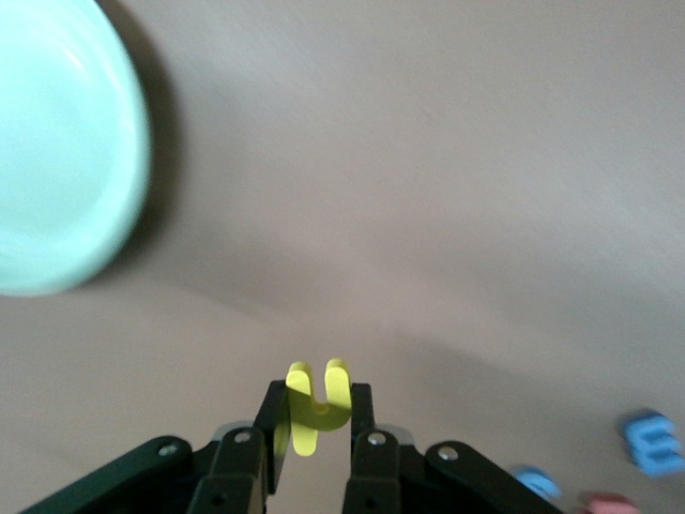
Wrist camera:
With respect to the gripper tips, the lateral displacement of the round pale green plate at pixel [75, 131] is 151 mm left.
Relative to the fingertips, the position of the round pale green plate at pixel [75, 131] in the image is higher.
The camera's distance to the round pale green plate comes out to 245 mm.
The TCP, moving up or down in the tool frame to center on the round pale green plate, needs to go 132 mm up.
